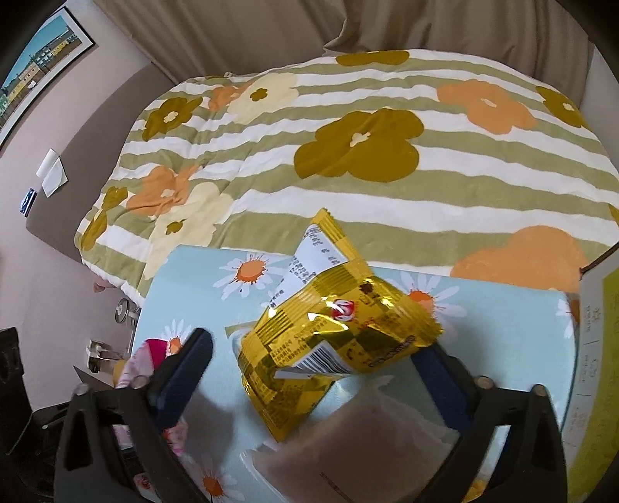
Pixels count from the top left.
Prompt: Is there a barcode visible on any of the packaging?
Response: Yes, there is a barcode on the shiny gold packaging.

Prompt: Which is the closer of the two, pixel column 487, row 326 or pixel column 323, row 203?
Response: pixel column 487, row 326

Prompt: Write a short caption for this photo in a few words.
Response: Gripper above shiny packets near a bed

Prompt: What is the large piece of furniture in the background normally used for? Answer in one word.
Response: Sleeping

